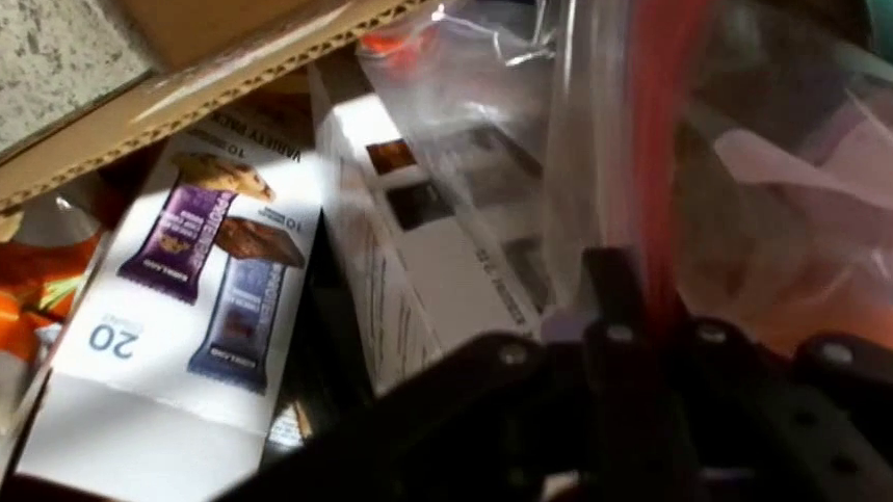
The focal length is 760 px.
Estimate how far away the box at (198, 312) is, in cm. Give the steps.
Physical size: about 8.5 cm
Endpoints: (92, 279), (288, 340)
Apparent size = sqrt((288 - 92)^2 + (340 - 279)^2) = 205 px
Distance = focal length * physical size / apparent size = 760 * 8.5 / 205 = 31.5 cm
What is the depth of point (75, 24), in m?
0.531
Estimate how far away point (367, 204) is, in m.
0.274
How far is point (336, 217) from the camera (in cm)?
36.0
